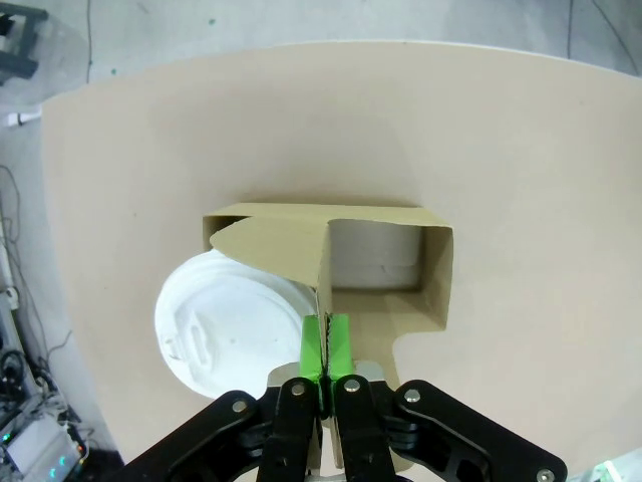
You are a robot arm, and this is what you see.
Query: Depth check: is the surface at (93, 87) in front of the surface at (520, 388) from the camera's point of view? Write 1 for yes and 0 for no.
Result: 1
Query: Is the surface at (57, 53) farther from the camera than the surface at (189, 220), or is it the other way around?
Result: the surface at (57, 53)
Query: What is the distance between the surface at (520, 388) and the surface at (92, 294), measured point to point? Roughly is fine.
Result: approximately 53 cm
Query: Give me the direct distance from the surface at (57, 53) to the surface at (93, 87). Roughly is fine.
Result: approximately 142 cm
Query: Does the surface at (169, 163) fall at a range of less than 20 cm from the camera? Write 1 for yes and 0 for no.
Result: 0
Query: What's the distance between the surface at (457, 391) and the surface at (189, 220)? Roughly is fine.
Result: approximately 35 cm
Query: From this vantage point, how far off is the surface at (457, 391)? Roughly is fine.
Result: approximately 38 cm
